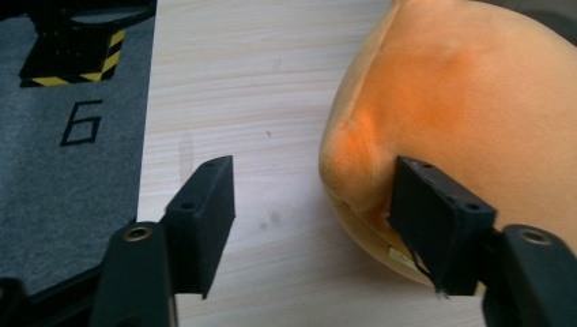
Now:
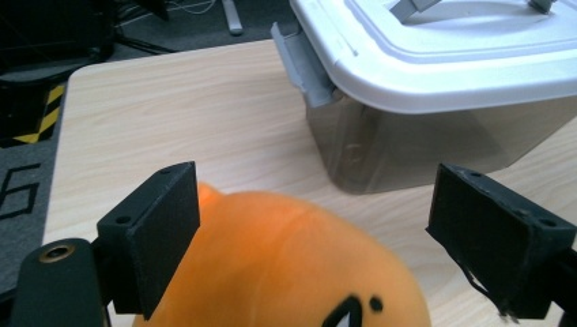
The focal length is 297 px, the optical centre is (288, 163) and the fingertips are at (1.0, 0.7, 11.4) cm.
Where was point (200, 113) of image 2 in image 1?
[288, 10]
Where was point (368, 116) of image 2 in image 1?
out of view
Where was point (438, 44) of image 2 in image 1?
out of view
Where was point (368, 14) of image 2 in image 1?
out of view
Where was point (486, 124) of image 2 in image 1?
out of view
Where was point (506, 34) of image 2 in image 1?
out of view
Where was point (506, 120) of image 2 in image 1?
out of view
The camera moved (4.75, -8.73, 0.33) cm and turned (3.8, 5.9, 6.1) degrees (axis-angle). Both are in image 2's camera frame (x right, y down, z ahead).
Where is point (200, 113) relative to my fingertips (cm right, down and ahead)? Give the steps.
Match in image 1: (288, 10)
Lens distortion: small
Without the rotation = (288, 10) rotated by (-3.8, -5.9, -6.1) degrees = (243, 35)
Disparity in y = 35 - 113 = -78 px
Pixels from centre = 35 - 163 = -128 px
Depth = (focal length * move down - pixels from centre * move ahead) / disparity = (297 * (-8.73) - (-128) * 0.33) / (-78) = (-2592.81 - (-42.24)) / (-78) = -2550.57 / (-78) = 32.7 cm
Right of the camera = (x - centre x) * depth / focal length = (200 - 288) * 32.7 / 297 = -9.7 cm
Down from the camera = (y - centre y) * depth / focal length = (113 - 163) * 32.7 / 297 = -5.5 cm
Offset = (right, down, depth) - fingertips = (-9.7, -5.5, 32.7) - (1.0, 0.7, 11.4) = (-10.7, -6.2, 21.3) cm
Between the fingers? no
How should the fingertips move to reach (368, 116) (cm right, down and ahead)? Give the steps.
Match in image 1: out of view, so can't triangulate
Estimated depth: about 18.9 cm
Right of the camera = (x - centre x) * depth / focal length = (368 - 288) * 18.9 / 297 = 5.1 cm
Down from the camera = (y - centre y) * depth / focal length = (116 - 163) * 18.9 / 297 = -3.0 cm
Offset = (right, down, depth) - fingertips = (5.1, -3.0, 18.9) - (1.0, 0.7, 11.4) = (4.1, -3.7, 7.5) cm
Between the fingers? no
